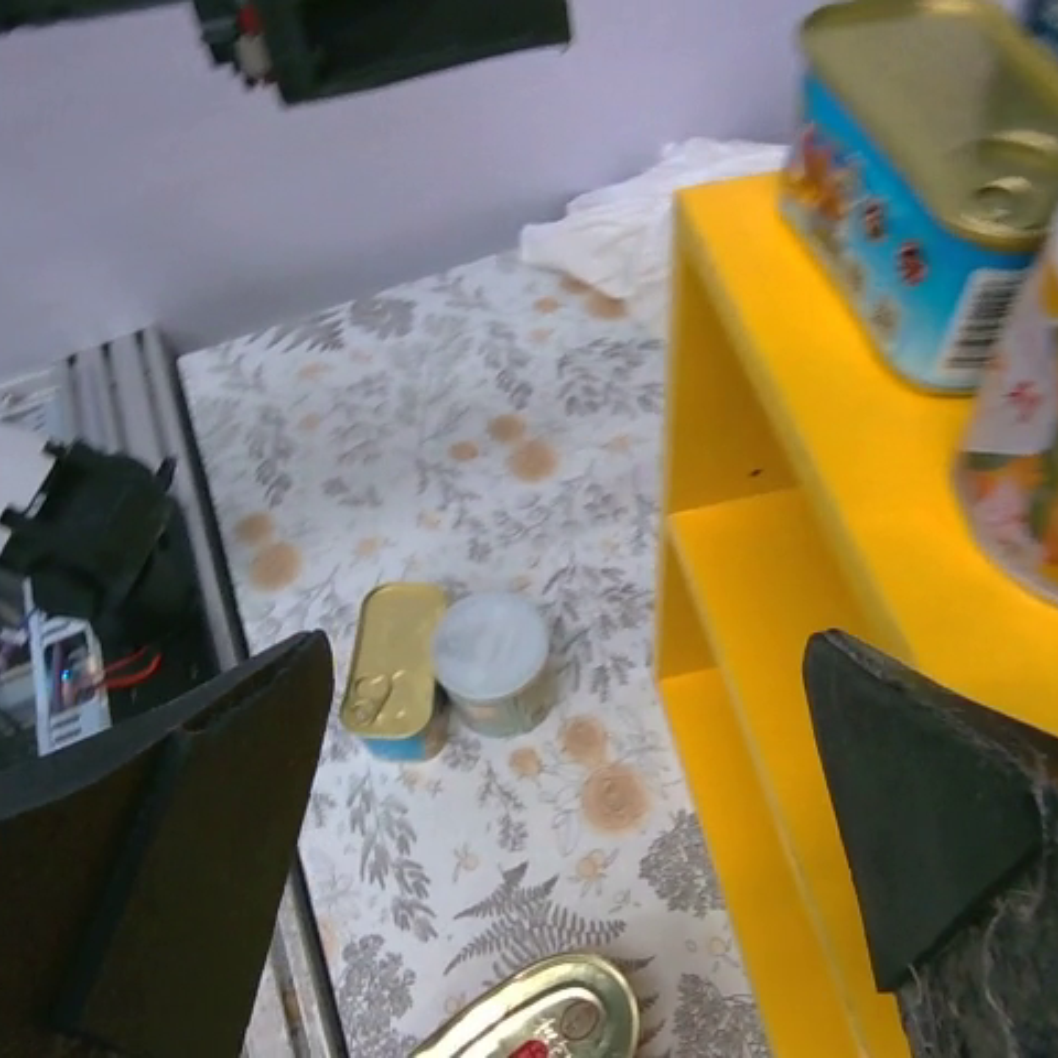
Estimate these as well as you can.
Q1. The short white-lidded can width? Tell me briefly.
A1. Maybe 64 millimetres.

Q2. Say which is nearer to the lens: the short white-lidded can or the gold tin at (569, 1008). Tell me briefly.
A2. The gold tin.

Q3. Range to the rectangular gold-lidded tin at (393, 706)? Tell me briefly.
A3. Approximately 498 millimetres.

